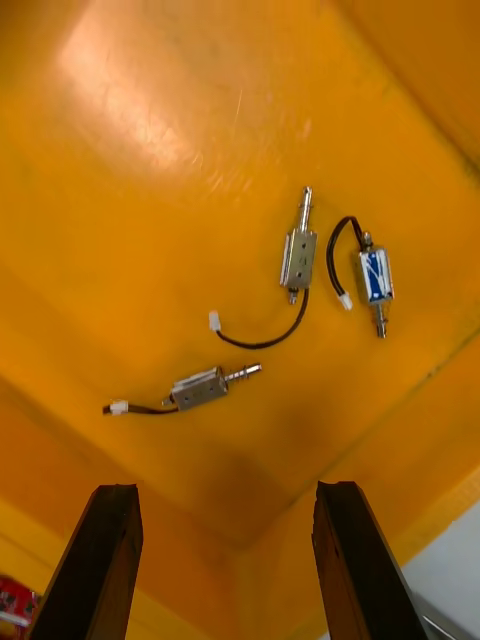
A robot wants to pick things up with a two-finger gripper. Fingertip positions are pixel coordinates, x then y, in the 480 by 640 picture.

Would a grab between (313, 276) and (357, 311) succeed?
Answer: No

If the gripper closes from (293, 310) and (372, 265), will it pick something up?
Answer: Yes

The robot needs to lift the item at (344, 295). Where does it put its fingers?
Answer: [[303, 299], [360, 260]]

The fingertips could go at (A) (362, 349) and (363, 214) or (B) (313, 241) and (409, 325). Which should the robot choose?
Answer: A

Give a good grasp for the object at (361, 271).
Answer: [[367, 219], [375, 343]]

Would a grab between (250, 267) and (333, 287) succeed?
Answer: No

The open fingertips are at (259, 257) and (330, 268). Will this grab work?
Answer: No

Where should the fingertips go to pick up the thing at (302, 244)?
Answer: [[240, 254], [350, 231]]

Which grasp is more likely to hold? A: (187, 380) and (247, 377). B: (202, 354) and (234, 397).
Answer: B

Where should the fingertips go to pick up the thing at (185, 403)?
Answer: [[206, 352], [227, 404]]

